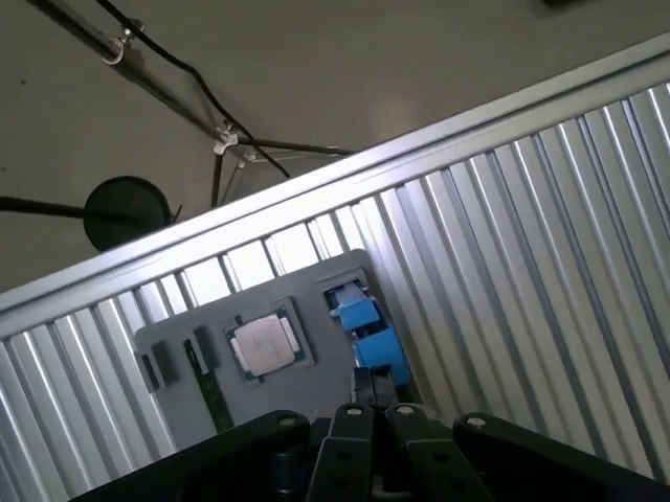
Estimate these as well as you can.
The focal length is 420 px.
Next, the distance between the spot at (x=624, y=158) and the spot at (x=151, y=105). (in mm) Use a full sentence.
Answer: From the spot at (x=624, y=158) to the spot at (x=151, y=105) it is 1147 mm.
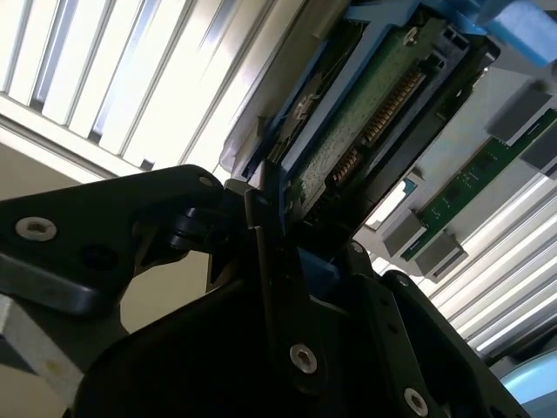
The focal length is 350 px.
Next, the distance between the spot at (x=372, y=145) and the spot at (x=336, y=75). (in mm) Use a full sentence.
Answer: From the spot at (x=372, y=145) to the spot at (x=336, y=75) it is 50 mm.
